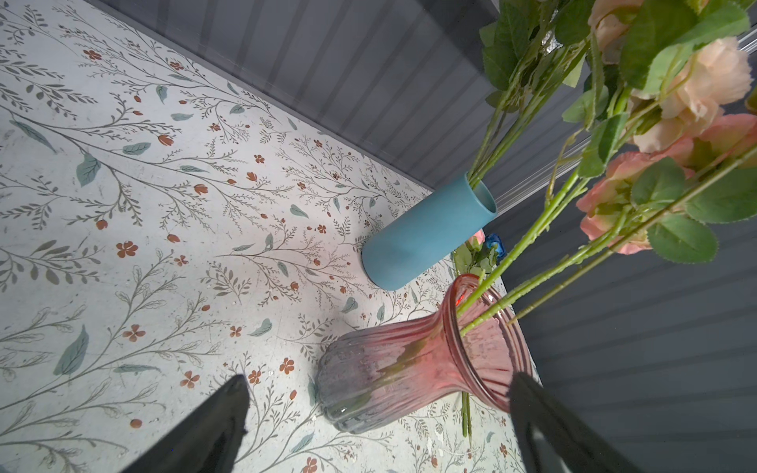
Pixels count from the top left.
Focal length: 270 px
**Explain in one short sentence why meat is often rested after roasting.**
Resting helps the meat hold on to its juices when it is sliced.

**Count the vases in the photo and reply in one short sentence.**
There are two vases.

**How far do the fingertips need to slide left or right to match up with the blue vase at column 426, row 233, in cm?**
6.8 centimetres to the right

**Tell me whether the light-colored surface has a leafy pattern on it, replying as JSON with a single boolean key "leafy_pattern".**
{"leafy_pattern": true}

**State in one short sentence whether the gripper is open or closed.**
The gripper is open.

